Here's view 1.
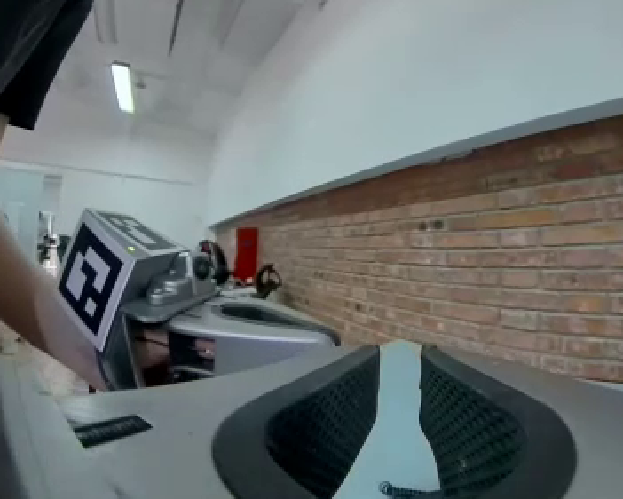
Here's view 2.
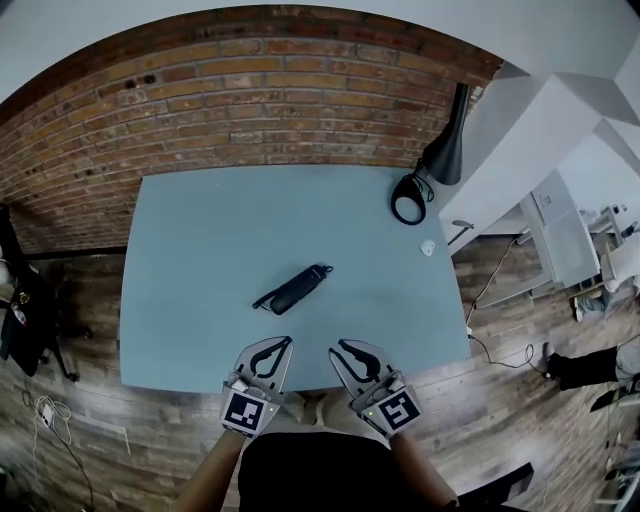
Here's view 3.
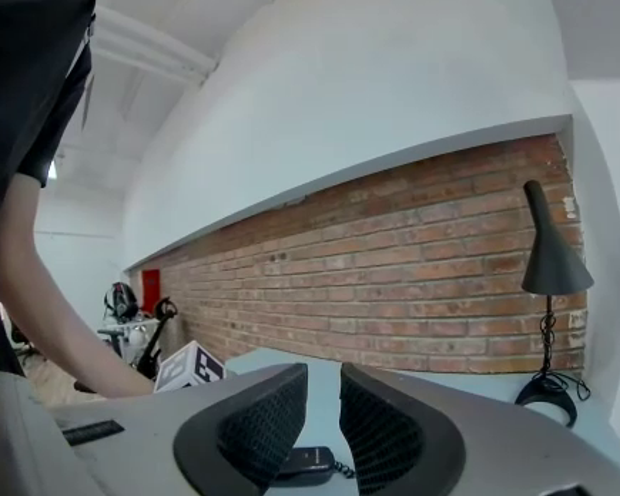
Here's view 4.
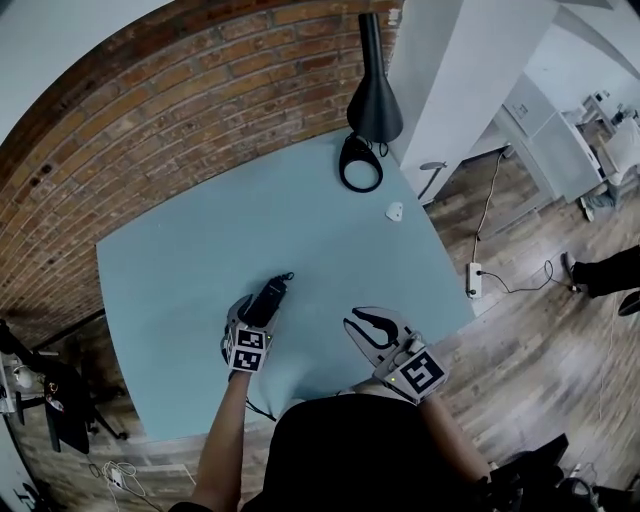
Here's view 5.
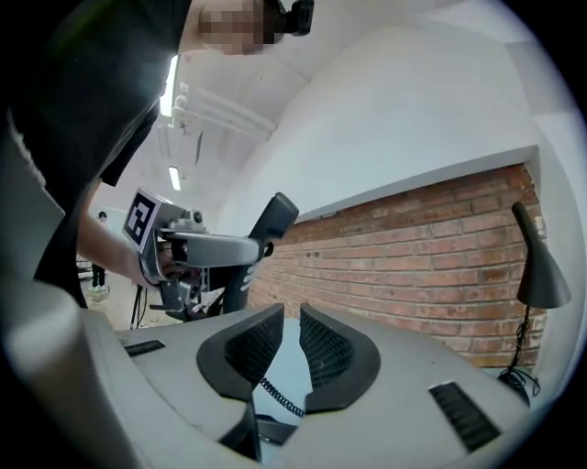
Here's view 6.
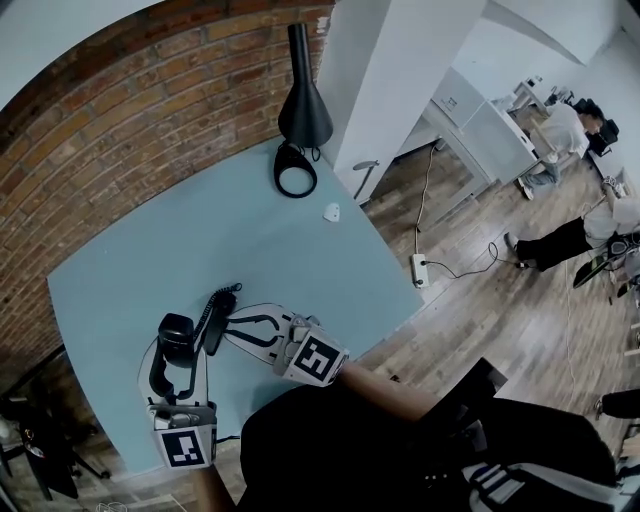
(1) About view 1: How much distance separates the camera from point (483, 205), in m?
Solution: 0.66m
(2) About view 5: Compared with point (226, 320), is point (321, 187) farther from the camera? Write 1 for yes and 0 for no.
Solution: 1
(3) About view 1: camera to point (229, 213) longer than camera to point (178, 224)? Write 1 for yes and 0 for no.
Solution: 0
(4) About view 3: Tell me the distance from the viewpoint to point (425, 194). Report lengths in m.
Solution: 0.59m
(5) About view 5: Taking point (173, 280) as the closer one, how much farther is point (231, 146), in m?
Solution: 1.95m
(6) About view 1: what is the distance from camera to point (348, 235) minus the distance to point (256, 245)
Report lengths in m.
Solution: -1.26m
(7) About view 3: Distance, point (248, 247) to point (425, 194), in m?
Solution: 0.85m
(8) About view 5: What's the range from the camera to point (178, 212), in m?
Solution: 0.15m
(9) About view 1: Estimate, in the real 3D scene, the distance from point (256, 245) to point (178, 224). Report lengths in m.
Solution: 2.38m
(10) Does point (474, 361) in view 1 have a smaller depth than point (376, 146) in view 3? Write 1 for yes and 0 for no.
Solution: 1
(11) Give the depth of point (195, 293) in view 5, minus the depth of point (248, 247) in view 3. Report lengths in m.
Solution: -0.96m
